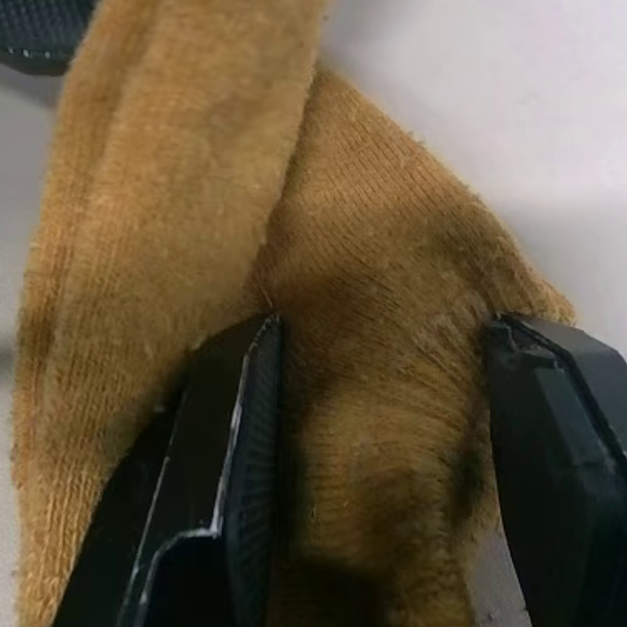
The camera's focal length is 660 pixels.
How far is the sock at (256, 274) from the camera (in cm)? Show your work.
Real size: about 7.2 cm
Edges: (26, 273), (538, 277)
Size in pixels = sqrt((538 - 26)^2 + (277 - 273)^2) = 512 px
Distance = focal length * real size / size in pixels = 660 * 7.2 / 512 = 9.3 cm
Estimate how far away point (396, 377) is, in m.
0.091
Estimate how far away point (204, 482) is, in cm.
6.3
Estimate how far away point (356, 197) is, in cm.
9.9
